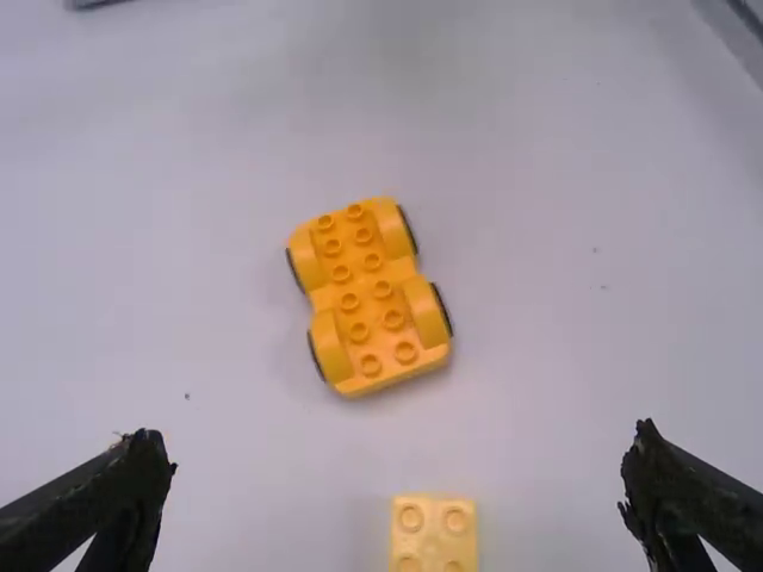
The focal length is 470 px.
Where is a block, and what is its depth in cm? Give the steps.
Location: (433, 527)
Edge pixels: (391, 533), (476, 533)
Size in pixels = 476 - 391 = 85 px
Real size ≈ 3.0 cm
Distance from the camera = focal length × real size / size in pixels = 470 × 3.0 / 85 = 16.6 cm
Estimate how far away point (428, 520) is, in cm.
16.7
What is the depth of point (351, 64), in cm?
32.6
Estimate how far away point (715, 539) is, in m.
0.070
